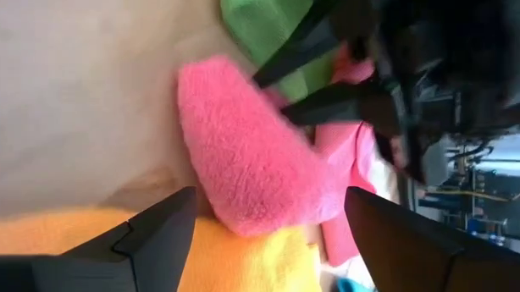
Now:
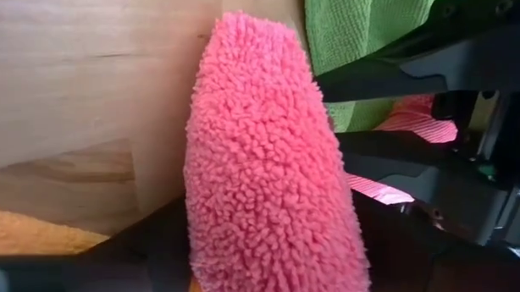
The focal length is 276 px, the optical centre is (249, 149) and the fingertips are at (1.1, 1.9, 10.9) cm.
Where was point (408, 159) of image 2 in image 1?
[338, 101]
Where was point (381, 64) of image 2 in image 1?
[285, 52]
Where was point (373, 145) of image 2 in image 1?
[315, 100]
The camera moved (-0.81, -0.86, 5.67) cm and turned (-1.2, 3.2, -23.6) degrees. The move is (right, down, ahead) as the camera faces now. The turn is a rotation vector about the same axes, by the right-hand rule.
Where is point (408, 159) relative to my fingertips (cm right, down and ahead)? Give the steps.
Same point in image 1: (338, 101)
Lens distortion: small
Without the rotation = (338, 101) rotated by (1.2, -3.2, 23.6) degrees = (335, 132)
Shift in x = 335 - 408 = -73 px
Pixels from centre = 335 - 249 = 86 px
Depth = (focal length × move right - pixels from centre × move ahead) / shift = (276 × (-0.81) - 86 × 5.67) / (-73) = (-223.56 - 487.62) / (-73) = -711.18 / (-73) = 9.7 cm
Right of the camera = (x - centre x) × depth / focal length = (408 - 249) × 9.7 / 276 = 5.6 cm
Down from the camera = (y - centre y) × depth / focal length = (159 - 149) × 9.7 / 276 = 0.4 cm
Offset = (right, down, depth) - fingertips = (5.6, 0.4, 9.7) - (1.1, 1.9, 10.9) = (4.5, -1.5, -1.2) cm
Between the fingers? no
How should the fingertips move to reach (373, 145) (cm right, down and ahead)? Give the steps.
Same point in image 1: (315, 100)
Lens distortion: small
Without the rotation = (315, 100) rotated by (1.2, -3.2, 23.6) degrees = (315, 122)
Shift in x = 315 - 373 = -58 px
Pixels from centre = 315 - 249 = 66 px
Depth = (focal length × move right - pixels from centre × move ahead) / shift = (276 × (-0.81) - 66 × 5.67) / (-58) = (-223.56 - 374.22) / (-58) = -597.78 / (-58) = 10.3 cm
Right of the camera = (x - centre x) × depth / focal length = (373 - 249) × 10.3 / 276 = 4.6 cm
Down from the camera = (y - centre y) × depth / focal length = (145 - 149) × 10.3 / 276 = -0.1 cm
Offset = (right, down, depth) - fingertips = (4.6, -0.1, 10.3) - (1.1, 1.9, 10.9) = (3.5, -2.0, -0.6) cm
Between the fingers? no
